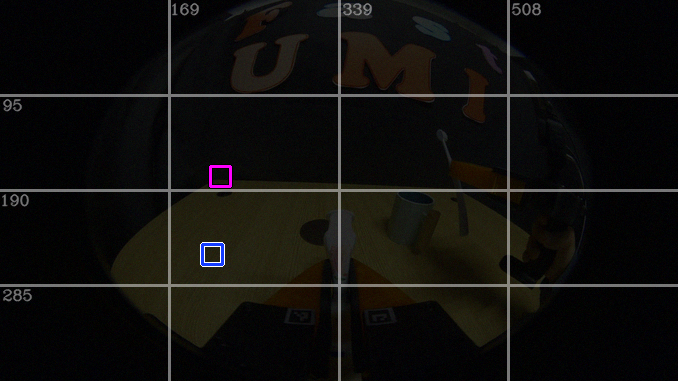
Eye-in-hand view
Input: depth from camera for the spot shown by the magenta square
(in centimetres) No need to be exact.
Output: Approx. 60 centimeters.
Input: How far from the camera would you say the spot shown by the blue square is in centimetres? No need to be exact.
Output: Approx. 24 centimeters.
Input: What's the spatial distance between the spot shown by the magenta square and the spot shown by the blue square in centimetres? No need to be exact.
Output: Approx. 51 centimeters.
